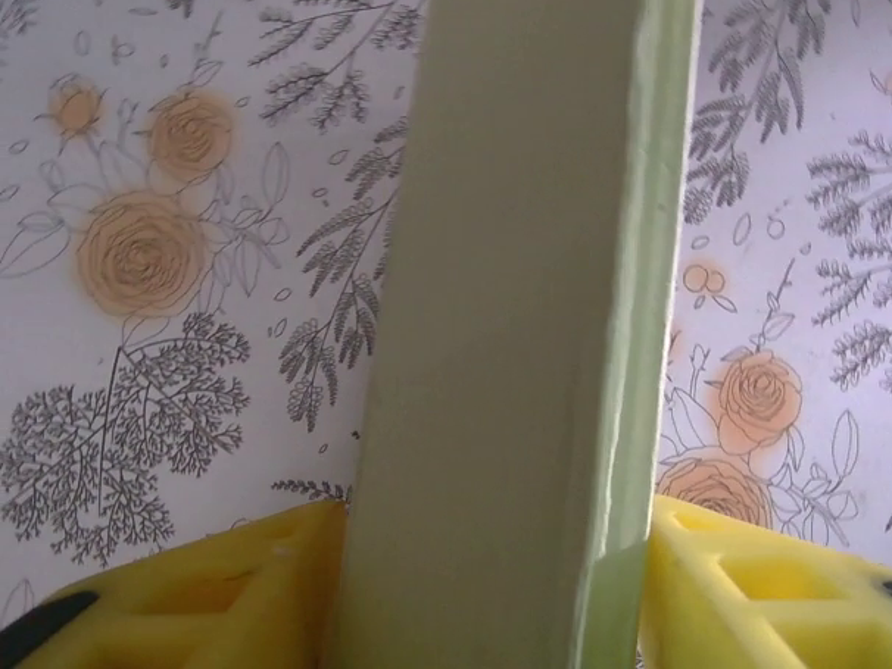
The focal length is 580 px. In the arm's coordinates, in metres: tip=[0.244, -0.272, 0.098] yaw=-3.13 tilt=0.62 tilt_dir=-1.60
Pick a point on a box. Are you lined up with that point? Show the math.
Box: pixel (515, 316)
Going straight down, the gripper lands at: (487, 526)
Offset right in the picture ≈ 0.003 m
Offset up in the picture ≈ 0.029 m
Picture right, in the arm's axes = (cos(yaw), sin(yaw)) = (cos(-3.13), sin(-3.13)) = (-1.000, -0.012)
Picture up, in the arm's axes = (-sin(yaw), cos(yaw)) = (0.012, -1.000)
Move = offset right * picture right + offset up * picture up = 0.003 * (-1.000, -0.012) + 0.029 * (0.012, -1.000) = (-0.003, -0.029) m
Goal = tip + move = (0.244, -0.272) + (-0.003, -0.029) = (0.241, -0.301) m
Length of the move = sqrt((-0.003)^2 + (-0.029)^2) = 0.029 m
Lined up (within 0.02 m)? 0.029 >= 0.02, so no
